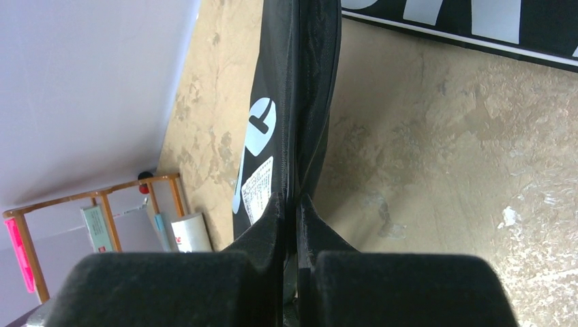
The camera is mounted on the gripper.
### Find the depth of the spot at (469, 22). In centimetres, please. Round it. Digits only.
21

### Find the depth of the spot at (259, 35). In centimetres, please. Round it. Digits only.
40

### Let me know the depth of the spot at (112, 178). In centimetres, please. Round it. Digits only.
76

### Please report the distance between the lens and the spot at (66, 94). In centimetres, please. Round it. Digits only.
49

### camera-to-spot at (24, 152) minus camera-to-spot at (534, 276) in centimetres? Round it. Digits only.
30

